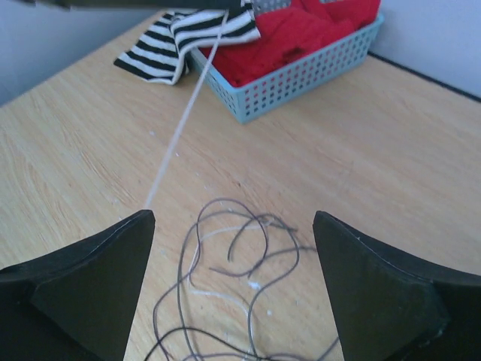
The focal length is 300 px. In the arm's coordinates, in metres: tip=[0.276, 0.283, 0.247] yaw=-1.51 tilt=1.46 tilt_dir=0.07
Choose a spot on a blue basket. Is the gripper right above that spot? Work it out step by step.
Blue basket: pixel (248, 101)
Where the gripper would land: (263, 307)
Error right in the picture ≈ -0.008 m
Error up in the picture ≈ 0.282 m
Picture right, in the arm's axes = (cos(yaw), sin(yaw)) = (cos(-1.51), sin(-1.51)) = (0.061, -0.998)
Picture up, in the arm's axes = (-sin(yaw), cos(yaw)) = (0.998, 0.061)
Move = error right × picture right + error up × picture up = -0.008 × (0.061, -0.998) + 0.282 × (0.998, 0.061) = (0.281, 0.025) m
Goal = tip + move = (0.276, 0.283) + (0.281, 0.025) = (0.557, 0.308) m
Distance to move = √(0.281² + 0.025²) = 0.282 m
Lined up (within 0.02 m)? 0.282 ≥ 0.02, so no
